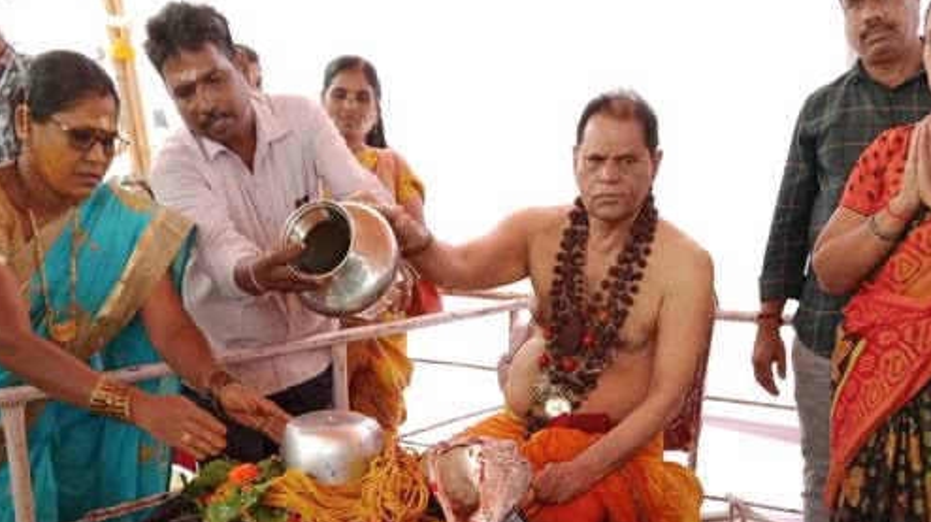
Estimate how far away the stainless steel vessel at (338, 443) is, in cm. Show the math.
Edges: (280, 448), (384, 447)
True size ≈ 20.4 cm
Size in the image = sqrt((384 - 280)^2 + (448 - 447)^2) = 104 px
Focal length ≈ 940 px
Distance = focal length * true size / size in the image = 940 * 20.4 / 104 = 184.4 cm
